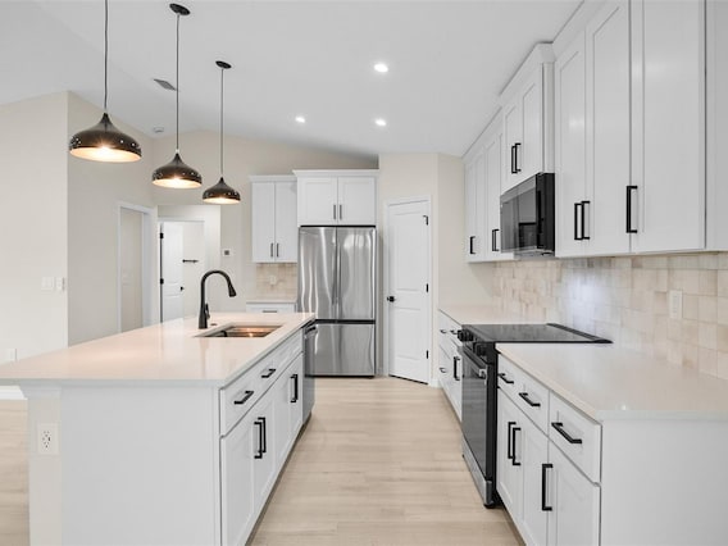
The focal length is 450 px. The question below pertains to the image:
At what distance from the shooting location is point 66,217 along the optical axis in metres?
4.67

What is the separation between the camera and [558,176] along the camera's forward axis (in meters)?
2.40

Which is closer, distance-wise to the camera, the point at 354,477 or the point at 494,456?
the point at 494,456

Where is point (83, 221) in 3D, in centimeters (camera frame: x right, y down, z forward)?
(-306, -57, 495)

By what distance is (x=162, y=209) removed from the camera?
695cm

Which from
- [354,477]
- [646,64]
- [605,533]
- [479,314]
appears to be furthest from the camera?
[479,314]

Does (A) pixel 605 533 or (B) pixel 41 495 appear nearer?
(A) pixel 605 533

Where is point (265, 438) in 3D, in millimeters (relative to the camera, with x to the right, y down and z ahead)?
(-510, 863, 2350)

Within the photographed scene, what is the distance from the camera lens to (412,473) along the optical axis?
9.63 ft

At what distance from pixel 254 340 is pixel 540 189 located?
1.82 meters

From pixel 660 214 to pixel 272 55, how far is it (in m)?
3.05

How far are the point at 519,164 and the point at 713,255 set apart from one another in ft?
4.61

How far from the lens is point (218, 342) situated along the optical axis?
8.32 ft

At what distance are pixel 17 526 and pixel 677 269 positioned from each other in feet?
11.4

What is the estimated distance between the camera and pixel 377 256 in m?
5.46

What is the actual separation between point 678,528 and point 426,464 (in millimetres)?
1905

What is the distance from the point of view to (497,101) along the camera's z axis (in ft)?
11.3

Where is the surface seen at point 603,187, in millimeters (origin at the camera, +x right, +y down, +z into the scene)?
(1027, -367, 1923)

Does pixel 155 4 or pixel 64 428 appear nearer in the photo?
pixel 64 428

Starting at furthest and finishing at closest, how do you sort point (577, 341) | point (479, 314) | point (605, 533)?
point (479, 314) > point (577, 341) > point (605, 533)

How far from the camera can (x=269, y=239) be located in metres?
6.17

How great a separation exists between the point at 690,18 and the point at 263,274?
5.68 m

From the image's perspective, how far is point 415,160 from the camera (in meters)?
5.34
